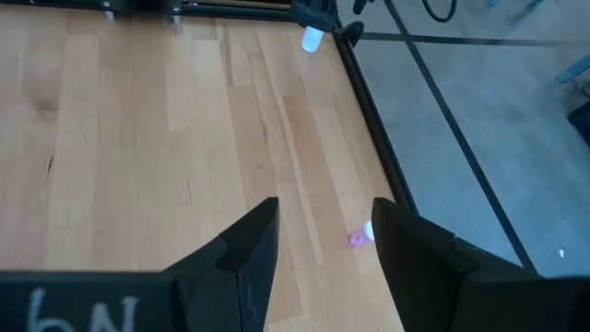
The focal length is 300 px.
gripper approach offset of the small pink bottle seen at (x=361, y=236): 26.5cm
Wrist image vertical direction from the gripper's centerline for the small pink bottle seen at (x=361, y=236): Down
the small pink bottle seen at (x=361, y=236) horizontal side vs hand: Right
